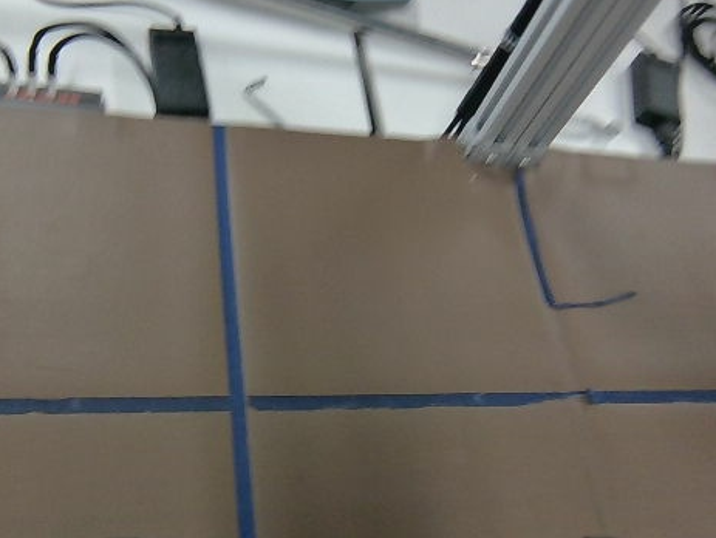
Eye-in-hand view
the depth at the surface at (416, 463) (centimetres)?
46.2 centimetres
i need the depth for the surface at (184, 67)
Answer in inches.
25.1 inches
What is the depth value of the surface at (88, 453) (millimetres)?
406 millimetres
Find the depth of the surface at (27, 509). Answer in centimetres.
38.1 centimetres
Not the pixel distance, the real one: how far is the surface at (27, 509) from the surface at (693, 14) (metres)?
0.973 metres
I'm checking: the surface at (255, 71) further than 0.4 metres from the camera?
yes
